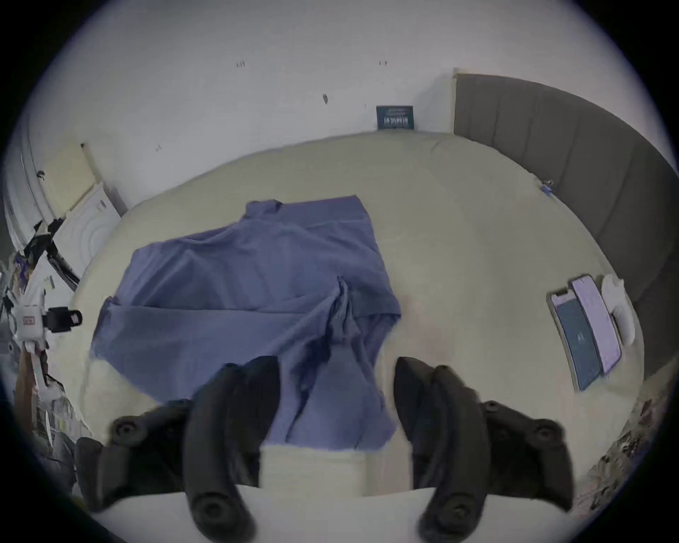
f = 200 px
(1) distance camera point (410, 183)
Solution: 15.4 inches
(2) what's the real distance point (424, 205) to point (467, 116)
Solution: 26.0 inches
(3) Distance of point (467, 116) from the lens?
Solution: 21.2 inches
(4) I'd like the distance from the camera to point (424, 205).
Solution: 13.0 inches
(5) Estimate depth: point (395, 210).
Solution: 13.3 inches
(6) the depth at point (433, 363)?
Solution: 7.0 inches
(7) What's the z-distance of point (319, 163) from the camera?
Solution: 23.3 inches
